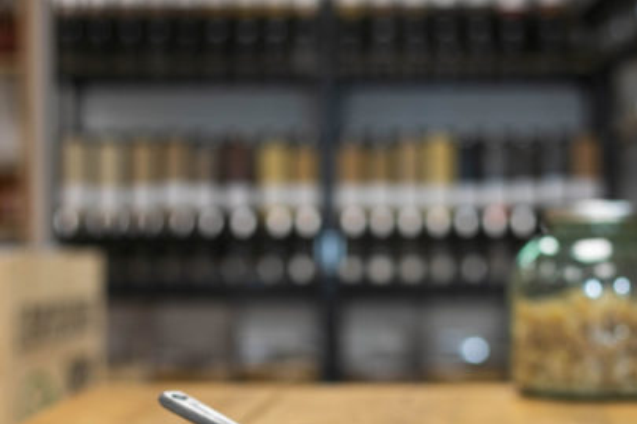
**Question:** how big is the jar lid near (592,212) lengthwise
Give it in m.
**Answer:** About 0.10 meters

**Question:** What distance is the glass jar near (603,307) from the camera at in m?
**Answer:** About 1.73 meters

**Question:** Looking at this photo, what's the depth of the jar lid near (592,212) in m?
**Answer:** About 1.80 meters

